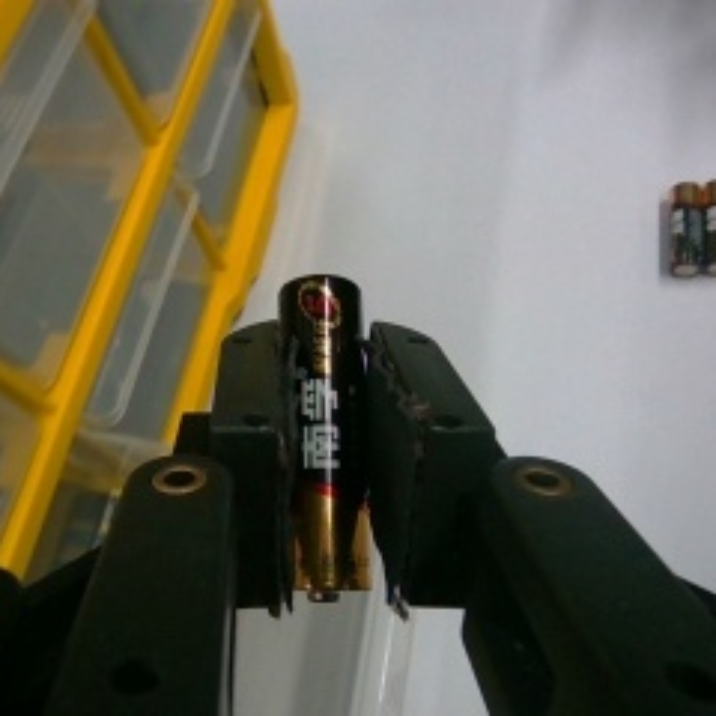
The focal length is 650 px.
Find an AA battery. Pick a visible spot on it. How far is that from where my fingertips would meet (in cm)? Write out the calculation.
Where the fingertips would meet: at (317, 401), depth ~ 11.4 cm
AA battery: at (320, 320), depth ~ 10.1 cm
Forward = object depth - fingertip depth = 10.1 - 11.4 = -1.3 cm
Right of the fingertips ~ -0.1 cm
Down from the fingertips ~ -1.3 cm
Straight-line distance = sqrt(forward**2 + right**2 + down**2) = sqrt((-1.3)**2 + (-0.1)**2 + (-1.3)**2) = 1.8 cm
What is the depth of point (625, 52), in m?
0.384
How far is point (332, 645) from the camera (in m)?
0.282
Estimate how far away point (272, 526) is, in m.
0.079
